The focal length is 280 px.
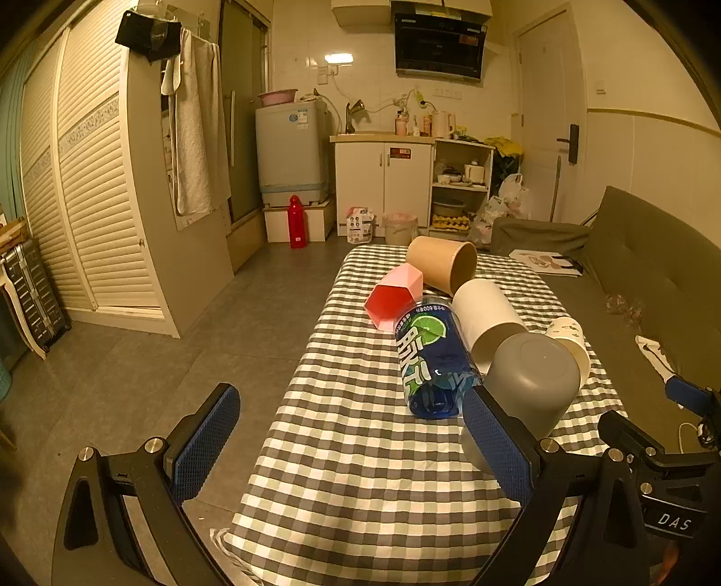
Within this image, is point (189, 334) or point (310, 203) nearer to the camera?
point (189, 334)

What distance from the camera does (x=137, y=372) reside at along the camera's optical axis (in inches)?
36.15

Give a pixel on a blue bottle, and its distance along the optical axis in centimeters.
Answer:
(431, 356), 21.3 centimeters

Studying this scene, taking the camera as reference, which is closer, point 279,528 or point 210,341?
point 279,528

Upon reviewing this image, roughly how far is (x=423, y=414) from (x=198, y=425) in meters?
0.20

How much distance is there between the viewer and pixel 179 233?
3.479ft

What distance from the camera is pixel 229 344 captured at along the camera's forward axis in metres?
1.10

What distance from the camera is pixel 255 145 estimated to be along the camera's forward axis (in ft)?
5.77

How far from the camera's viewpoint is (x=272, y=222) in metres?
2.00

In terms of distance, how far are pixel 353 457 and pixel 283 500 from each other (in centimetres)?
6.6

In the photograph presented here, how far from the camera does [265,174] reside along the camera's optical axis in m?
1.82

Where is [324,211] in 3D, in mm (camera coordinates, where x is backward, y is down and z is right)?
(-1946, -715, -191)

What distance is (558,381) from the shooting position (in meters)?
0.13

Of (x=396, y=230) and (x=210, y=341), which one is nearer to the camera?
(x=210, y=341)

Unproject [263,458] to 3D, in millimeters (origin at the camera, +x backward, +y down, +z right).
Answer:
(-196, 123, -71)

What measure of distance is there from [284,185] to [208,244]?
2.723 feet

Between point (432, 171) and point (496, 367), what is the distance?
199.4 centimetres

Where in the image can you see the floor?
(135,361)

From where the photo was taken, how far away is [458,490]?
0.17 meters
